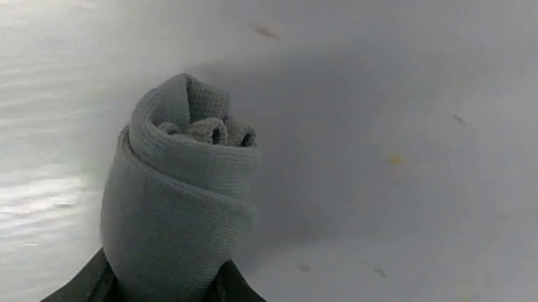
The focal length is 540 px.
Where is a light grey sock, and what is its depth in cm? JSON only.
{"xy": [178, 214], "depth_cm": 10.2}
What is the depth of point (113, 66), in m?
0.146
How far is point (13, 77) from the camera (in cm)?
14.6
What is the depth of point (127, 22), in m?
0.142
